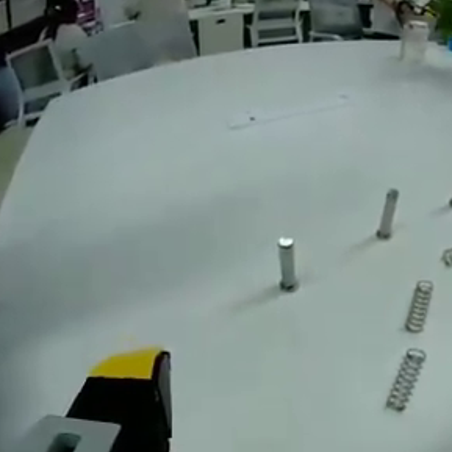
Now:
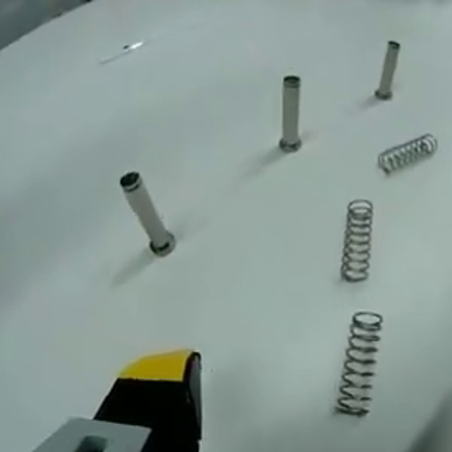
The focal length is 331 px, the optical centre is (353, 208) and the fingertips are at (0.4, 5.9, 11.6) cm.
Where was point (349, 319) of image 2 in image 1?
[404, 353]
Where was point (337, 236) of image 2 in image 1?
[405, 302]
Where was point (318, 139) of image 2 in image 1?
[404, 231]
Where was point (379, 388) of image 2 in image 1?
[417, 396]
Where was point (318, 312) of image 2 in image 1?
[386, 346]
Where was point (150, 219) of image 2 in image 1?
[288, 266]
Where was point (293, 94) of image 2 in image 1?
[391, 204]
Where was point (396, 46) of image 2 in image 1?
out of view
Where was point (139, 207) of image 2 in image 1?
[288, 260]
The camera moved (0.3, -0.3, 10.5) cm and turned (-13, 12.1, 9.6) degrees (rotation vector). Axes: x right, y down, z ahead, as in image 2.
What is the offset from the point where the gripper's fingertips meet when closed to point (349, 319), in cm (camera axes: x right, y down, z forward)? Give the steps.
Same point in image 1: (404, 353)
Lens distortion: too large to triangulate
Depth by eye ≈ 16.5 cm
Right of the camera ≈ -0.2 cm
Down from the camera ≈ 5.8 cm
Offset = (right, down, depth) - fingertips = (-0.2, 5.8, 16.5) - (0.4, 5.9, 11.6) = (-0.6, -0.1, 4.9) cm
Between the fingers? no
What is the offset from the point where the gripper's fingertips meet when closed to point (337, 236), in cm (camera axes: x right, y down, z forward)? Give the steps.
Same point in image 1: (405, 302)
Lens distortion: too large to triangulate
Depth by eye ≈ 19.8 cm
Right of the camera = (x - centre x) · depth / focal length = (337 - 353) · 19.8 / 331 = -1.0 cm
Down from the camera = (y - centre y) · depth / focal length = (236 - 208) · 19.8 / 331 = 1.7 cm
Offset = (right, down, depth) - fingertips = (-1.0, 1.7, 19.8) - (0.4, 5.9, 11.6) = (-1.4, -4.2, 8.2) cm
Between the fingers? no
